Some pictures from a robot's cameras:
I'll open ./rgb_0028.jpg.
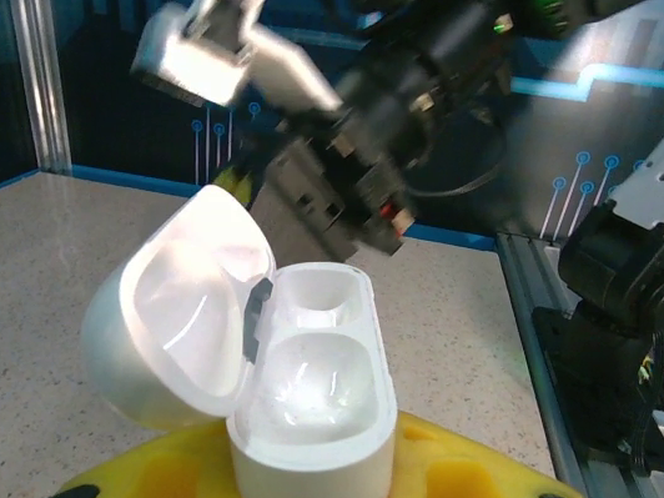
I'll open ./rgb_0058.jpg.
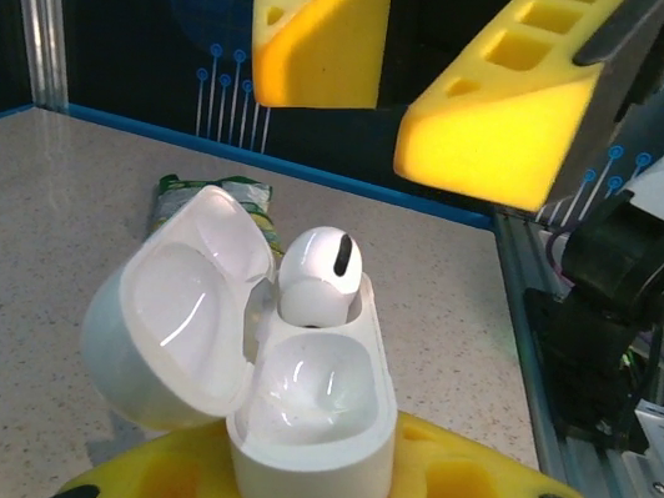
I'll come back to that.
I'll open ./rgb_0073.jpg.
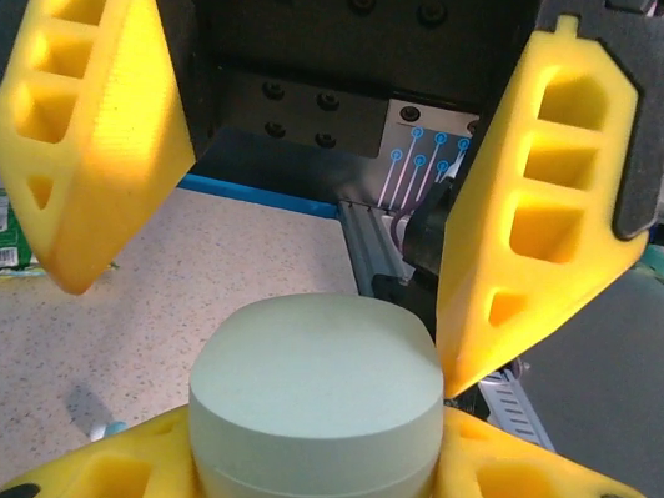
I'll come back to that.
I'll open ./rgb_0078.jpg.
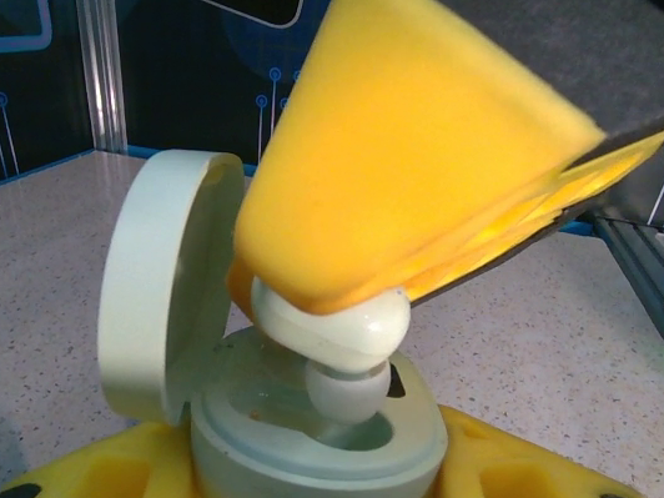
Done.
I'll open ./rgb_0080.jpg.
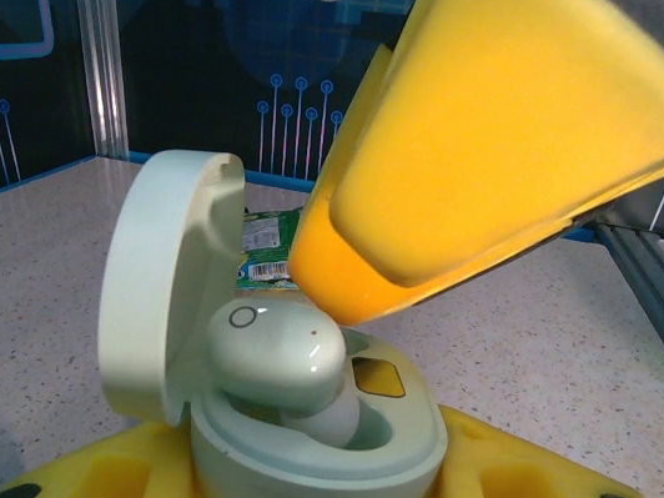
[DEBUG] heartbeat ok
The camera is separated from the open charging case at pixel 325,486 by 0.056 meters.
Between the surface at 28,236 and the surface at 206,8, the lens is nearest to the surface at 28,236.
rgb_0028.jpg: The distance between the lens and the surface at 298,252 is 0.207 meters.
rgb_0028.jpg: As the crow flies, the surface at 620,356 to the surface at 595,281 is 0.072 meters.
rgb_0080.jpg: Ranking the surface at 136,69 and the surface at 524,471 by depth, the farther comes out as the surface at 136,69.
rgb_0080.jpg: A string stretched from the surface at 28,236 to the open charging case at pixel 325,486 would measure 0.513 meters.
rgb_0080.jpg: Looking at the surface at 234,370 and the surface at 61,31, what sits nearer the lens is the surface at 234,370.
